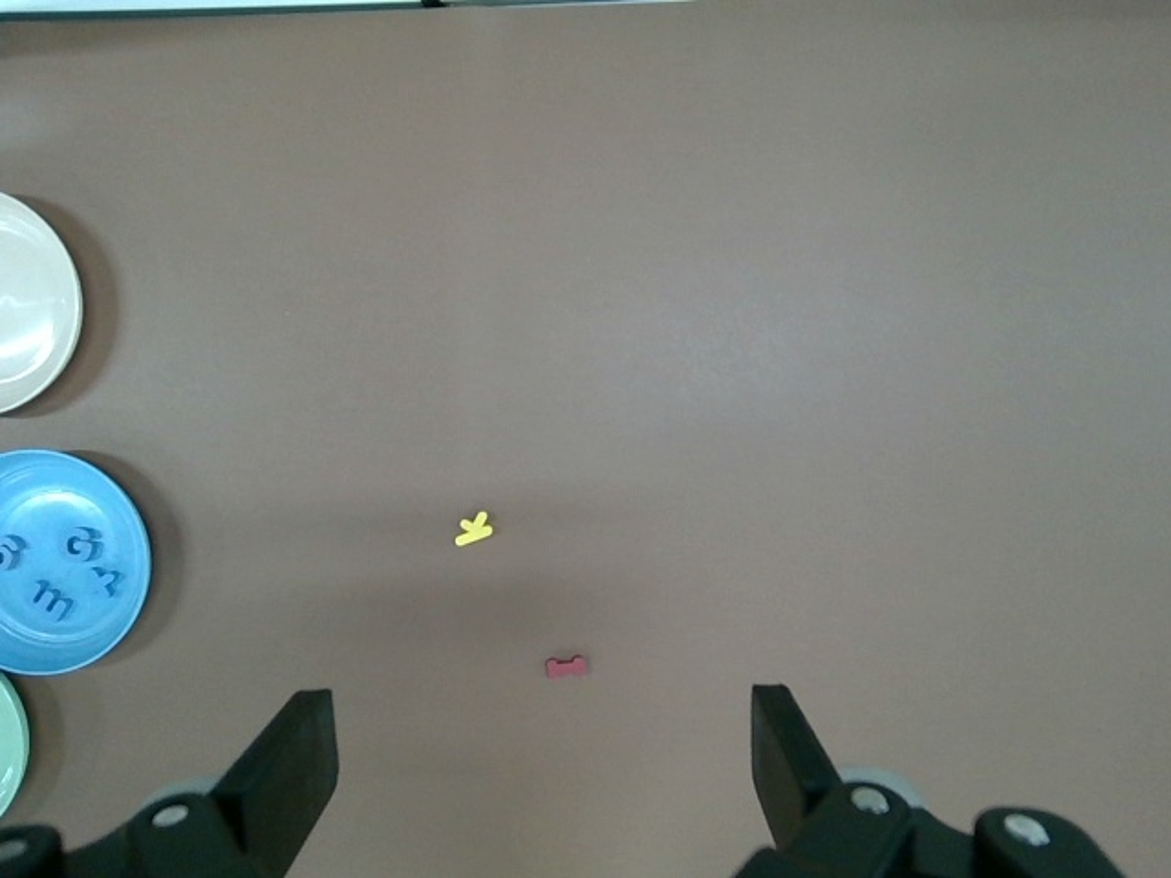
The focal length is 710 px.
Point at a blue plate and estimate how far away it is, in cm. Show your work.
Position in the image: (75, 547)
Edges: (75, 458), (75, 668)
Size in pixels = 668 - 458 = 210 px
Real size ≈ 18.4 cm
Distance = focal length * real size / size in pixels = 710 * 18.4 / 210 = 62.2 cm
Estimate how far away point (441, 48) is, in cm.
60.7
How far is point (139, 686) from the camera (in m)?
0.639
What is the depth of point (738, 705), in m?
0.621
